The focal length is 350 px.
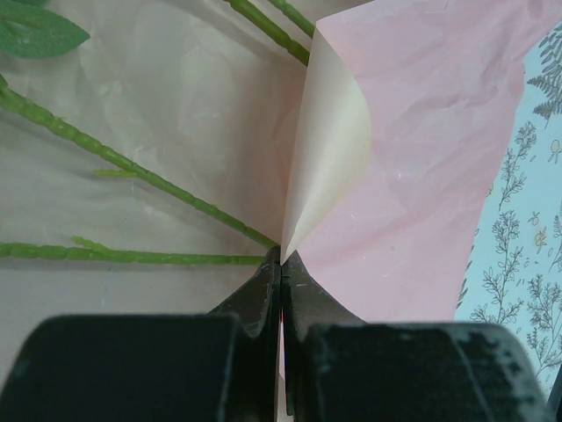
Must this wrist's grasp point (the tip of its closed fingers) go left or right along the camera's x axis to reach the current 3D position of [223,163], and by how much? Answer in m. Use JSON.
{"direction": "left", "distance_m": 0.027}

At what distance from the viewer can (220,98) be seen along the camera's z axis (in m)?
0.15

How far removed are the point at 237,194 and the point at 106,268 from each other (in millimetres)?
67

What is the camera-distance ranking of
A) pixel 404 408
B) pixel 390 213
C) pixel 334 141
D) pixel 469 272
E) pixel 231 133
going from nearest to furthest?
pixel 404 408
pixel 334 141
pixel 231 133
pixel 390 213
pixel 469 272

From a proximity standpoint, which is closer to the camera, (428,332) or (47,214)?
(428,332)

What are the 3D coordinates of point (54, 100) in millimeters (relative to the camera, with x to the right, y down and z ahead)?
(-92, -44, 135)

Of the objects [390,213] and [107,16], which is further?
[390,213]

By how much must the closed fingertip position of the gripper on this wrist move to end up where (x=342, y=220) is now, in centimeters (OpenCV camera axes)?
(3.1, -1.5, 2.9)

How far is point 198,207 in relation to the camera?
160 millimetres

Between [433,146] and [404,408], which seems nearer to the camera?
[404,408]

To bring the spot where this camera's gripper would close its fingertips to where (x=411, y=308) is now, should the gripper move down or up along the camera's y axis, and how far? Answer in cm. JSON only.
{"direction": "down", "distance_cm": 3.9}

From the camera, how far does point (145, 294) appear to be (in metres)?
0.16

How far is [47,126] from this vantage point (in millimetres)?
135

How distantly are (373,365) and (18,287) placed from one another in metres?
0.16

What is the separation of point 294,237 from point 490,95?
0.16 metres

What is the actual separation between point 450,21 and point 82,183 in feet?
0.67

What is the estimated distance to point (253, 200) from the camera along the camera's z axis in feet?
0.55

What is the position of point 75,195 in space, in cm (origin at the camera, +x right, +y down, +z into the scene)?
(-8.8, -0.7, 14.3)

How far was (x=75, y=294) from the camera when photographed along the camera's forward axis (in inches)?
5.83

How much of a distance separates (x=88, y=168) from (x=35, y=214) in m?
0.03

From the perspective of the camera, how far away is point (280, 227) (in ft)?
0.57

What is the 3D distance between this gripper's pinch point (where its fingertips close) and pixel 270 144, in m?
0.06

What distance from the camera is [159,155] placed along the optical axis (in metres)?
0.15

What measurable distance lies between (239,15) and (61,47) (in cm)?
7.3

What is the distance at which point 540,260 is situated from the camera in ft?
0.80

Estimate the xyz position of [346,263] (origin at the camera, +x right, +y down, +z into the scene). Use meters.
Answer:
(0.033, 0.028, 0.189)

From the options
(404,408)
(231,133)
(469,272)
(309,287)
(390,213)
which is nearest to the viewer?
(404,408)
